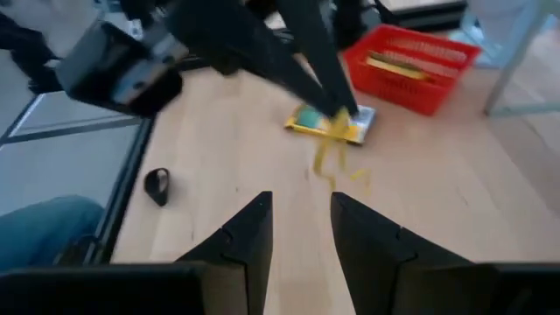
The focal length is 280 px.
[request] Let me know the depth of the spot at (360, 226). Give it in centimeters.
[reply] 7.8 cm.
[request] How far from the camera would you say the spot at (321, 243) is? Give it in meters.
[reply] 0.296 m.
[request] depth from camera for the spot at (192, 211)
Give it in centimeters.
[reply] 34.4 cm.
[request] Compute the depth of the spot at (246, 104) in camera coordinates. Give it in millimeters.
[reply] 461 mm.
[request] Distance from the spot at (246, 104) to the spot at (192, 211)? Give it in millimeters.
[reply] 198 mm.
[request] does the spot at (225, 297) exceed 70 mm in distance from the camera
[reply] No.
